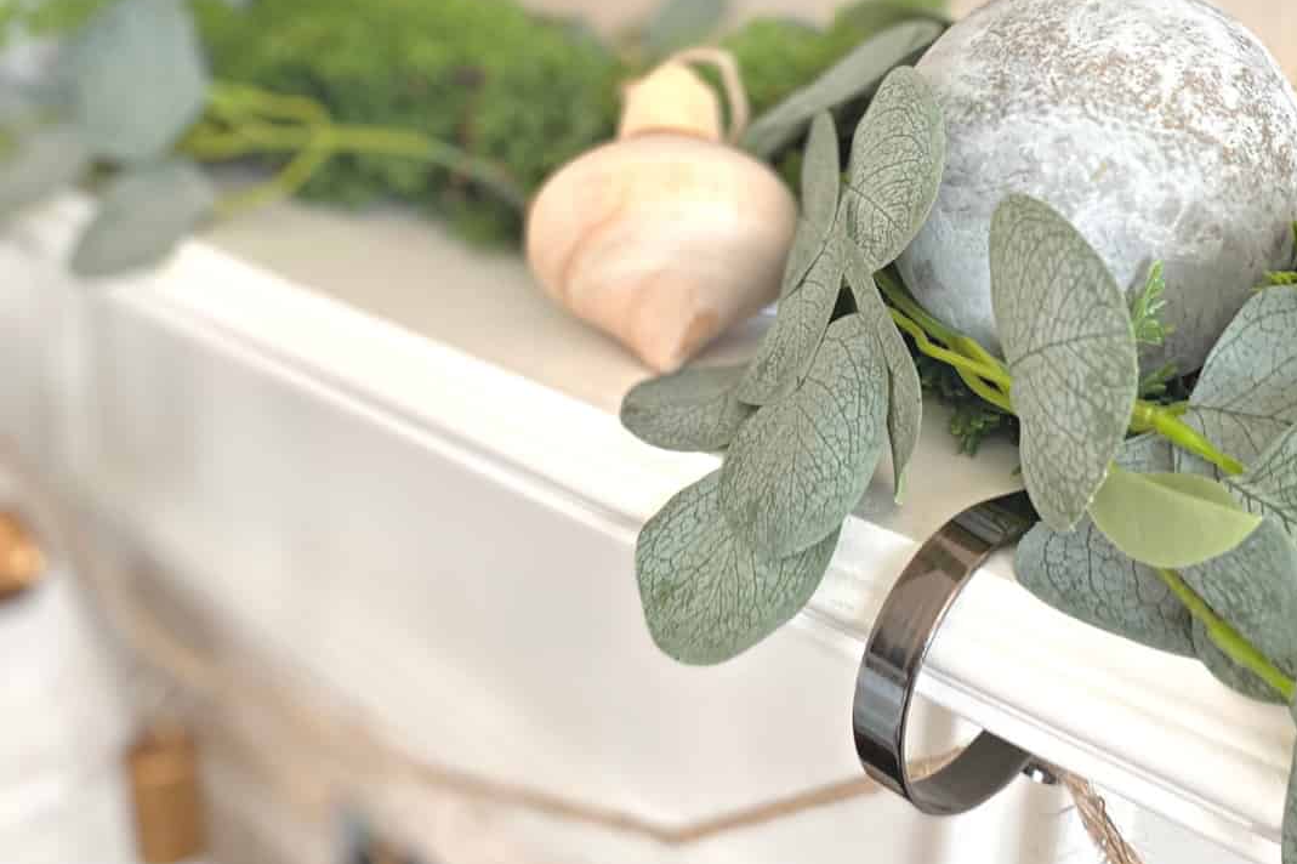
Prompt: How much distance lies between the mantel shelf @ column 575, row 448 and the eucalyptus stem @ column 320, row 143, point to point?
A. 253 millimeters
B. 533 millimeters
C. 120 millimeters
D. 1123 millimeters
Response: A.

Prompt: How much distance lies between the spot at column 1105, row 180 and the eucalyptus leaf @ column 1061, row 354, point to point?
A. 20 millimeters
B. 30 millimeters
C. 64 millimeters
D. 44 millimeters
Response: C.

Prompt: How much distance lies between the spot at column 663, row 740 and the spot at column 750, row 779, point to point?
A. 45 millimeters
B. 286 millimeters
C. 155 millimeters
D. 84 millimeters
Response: A.

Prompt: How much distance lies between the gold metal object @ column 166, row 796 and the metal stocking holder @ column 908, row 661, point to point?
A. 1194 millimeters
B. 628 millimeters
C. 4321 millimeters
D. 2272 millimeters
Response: B.

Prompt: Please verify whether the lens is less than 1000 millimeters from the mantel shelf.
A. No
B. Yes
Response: B.

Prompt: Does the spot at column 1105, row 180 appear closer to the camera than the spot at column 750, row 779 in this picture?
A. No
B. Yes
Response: B.

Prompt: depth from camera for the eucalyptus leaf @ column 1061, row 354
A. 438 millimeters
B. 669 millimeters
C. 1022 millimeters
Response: A.

